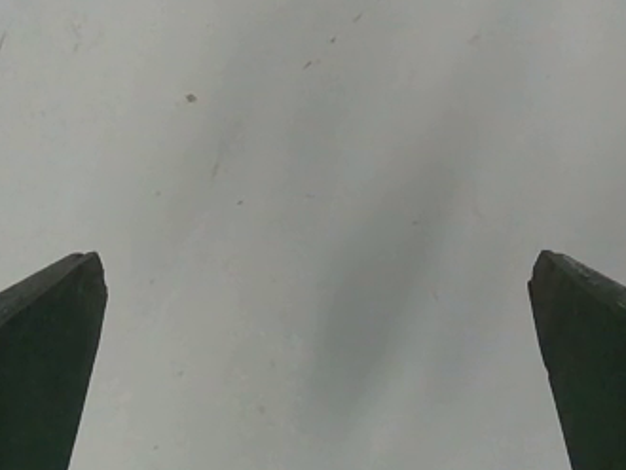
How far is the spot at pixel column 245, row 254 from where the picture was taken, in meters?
roughly 0.332 m
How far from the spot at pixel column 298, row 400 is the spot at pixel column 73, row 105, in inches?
roughly 6.9 in
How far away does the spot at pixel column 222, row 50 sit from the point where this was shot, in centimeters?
roughly 34.5 cm
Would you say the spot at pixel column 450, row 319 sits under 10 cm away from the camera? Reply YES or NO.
NO
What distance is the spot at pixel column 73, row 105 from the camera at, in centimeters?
roughly 35.3 cm
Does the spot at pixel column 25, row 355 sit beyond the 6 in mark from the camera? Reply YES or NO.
NO
